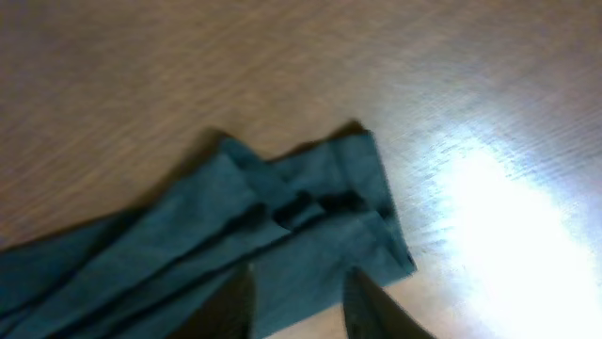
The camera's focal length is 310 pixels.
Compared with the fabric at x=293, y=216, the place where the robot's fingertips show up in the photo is lower.
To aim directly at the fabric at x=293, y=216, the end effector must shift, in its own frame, down.
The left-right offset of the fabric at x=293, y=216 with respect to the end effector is 0.4 cm left.
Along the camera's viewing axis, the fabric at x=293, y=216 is 20.9 cm out.
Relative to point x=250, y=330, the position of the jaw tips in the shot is higher.
